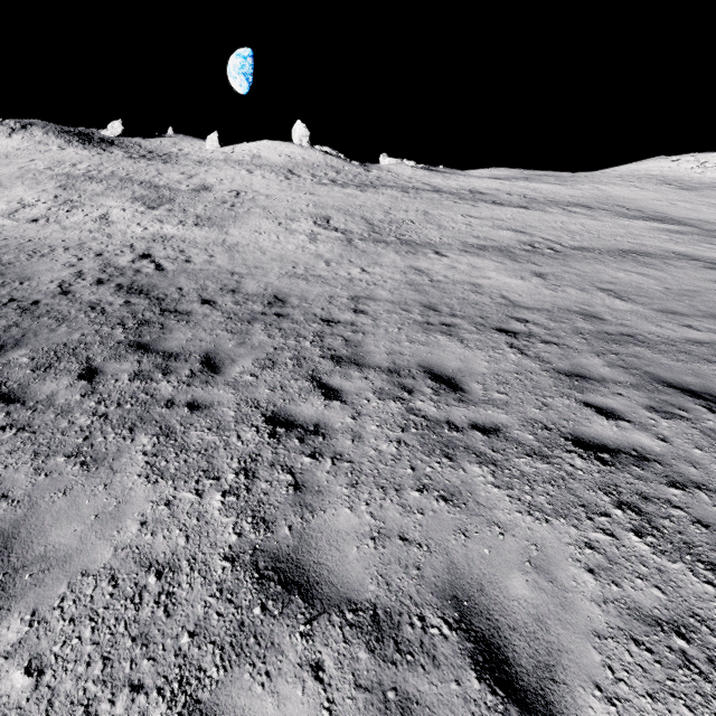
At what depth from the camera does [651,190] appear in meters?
37.5

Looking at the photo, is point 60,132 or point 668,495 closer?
point 668,495

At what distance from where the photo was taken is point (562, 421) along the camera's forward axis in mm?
5098

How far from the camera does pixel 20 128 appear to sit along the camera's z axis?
47344 mm

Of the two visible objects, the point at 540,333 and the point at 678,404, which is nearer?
the point at 678,404

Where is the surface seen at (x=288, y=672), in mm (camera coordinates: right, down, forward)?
(-480, 2161, 2457)

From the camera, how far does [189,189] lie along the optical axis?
93.0ft

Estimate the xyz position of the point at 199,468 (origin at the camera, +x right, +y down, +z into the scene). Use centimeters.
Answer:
(-183, 127, 413)

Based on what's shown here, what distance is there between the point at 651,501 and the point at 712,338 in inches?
271

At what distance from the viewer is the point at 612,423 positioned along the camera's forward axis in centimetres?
506

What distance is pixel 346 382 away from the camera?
6.01 m

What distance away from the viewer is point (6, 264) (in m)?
12.7

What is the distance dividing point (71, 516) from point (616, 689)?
473 centimetres

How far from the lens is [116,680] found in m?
2.40

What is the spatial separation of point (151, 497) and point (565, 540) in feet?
13.6

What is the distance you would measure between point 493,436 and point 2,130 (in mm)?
69353

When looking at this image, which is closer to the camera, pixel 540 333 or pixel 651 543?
pixel 651 543

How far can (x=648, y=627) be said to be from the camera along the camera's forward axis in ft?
8.94

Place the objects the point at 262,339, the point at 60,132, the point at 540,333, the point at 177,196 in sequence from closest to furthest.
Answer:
the point at 262,339, the point at 540,333, the point at 177,196, the point at 60,132

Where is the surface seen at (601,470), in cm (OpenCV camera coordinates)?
(287, 132, 422)

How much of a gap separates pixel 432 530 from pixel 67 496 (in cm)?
376

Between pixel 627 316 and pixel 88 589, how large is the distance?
11.7m

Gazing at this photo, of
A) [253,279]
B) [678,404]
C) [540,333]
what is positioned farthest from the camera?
[253,279]
